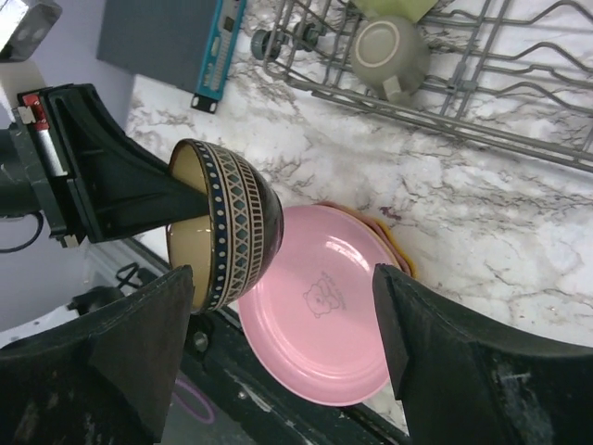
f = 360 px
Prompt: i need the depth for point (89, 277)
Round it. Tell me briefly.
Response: It's about 0.76 metres away.

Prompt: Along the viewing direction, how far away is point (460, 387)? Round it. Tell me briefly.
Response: About 0.07 metres.

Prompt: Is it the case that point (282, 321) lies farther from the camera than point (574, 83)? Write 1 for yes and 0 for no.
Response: 1

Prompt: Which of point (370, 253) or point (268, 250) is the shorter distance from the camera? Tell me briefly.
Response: The closer one is point (268, 250).

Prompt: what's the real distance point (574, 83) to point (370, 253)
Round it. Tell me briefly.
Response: 0.21 metres or so.

